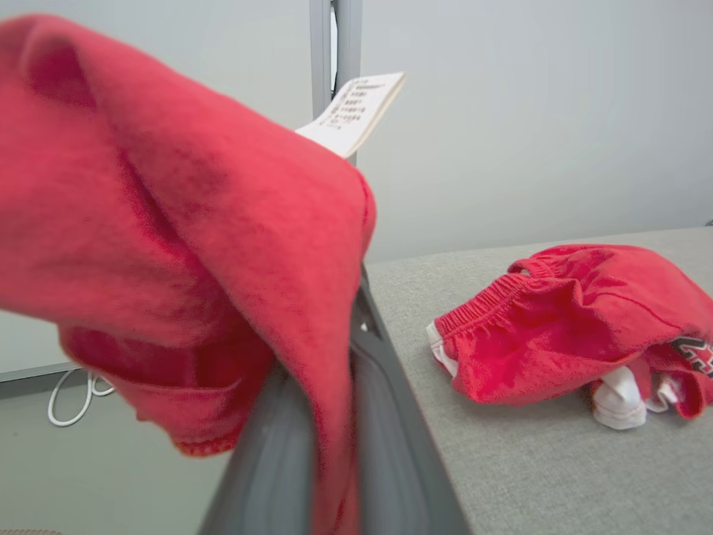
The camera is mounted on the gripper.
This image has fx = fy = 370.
[request] Is it point column 21, row 70 or point column 497, row 289 that's closer to the camera? Reply in plain English.
[reply] Point column 21, row 70 is closest.
[request] If you measured straight from point column 497, row 289 to point column 414, row 111 with a ruler, what would you get (cm)? Reply in plain English.
[reply] Around 47.0 cm.
[request] camera to point column 437, row 334 distance pls
In cm, please. Reply in plain English.
[reply] Around 26.0 cm.
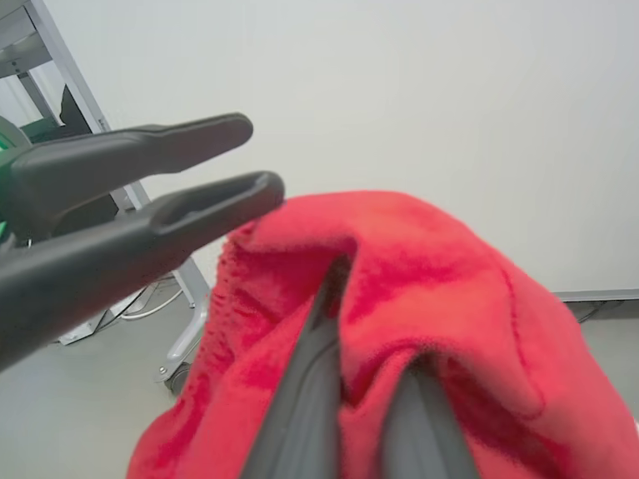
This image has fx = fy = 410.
[request] Is it point column 612, row 268 or point column 88, row 34 that's closer to the camera? Reply in plain English.
[reply] Point column 612, row 268 is closest.
[request] If you measured straight from point column 234, row 76 to point column 65, row 373 with a ruler, what would you get (cm)? Reply in plain English.
[reply] Around 86.6 cm.
[request] camera to point column 65, row 373 distance pls
In cm, please. Reply in plain English.
[reply] Around 104.5 cm.
